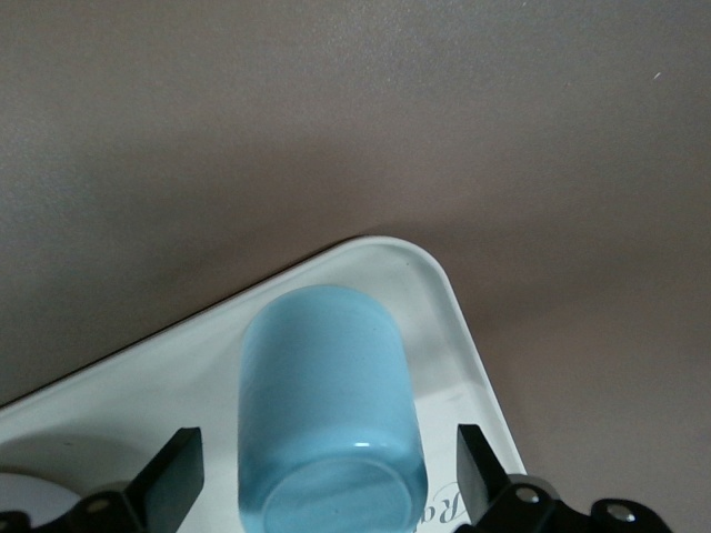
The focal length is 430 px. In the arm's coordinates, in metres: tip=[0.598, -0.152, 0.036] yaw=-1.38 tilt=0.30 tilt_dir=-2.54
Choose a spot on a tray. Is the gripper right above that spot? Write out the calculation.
Tray: at (84, 433)
Spot straight below the gripper: (325, 368)
Offset right in the picture ~ -0.113 m
Offset up in the picture ~ -0.023 m
Picture right, in the arm's axes = (cos(yaw), sin(yaw)) = (cos(-1.38), sin(-1.38)) = (0.190, -0.982)
Picture up, in the arm's axes = (-sin(yaw), cos(yaw)) = (0.982, 0.190)
Move = offset right * picture right + offset up * picture up = -0.113 * (0.190, -0.982) + (-0.023) * (0.982, 0.190) = (-0.044, 0.107) m
Target = tip + move = (0.598, -0.152) + (-0.044, 0.107) = (0.554, -0.045) m
Distance to move = sqrt((-0.044)**2 + 0.107**2) = 0.116 m
Lined up (within 0.02 m)? 0.116 >= 0.02, so no
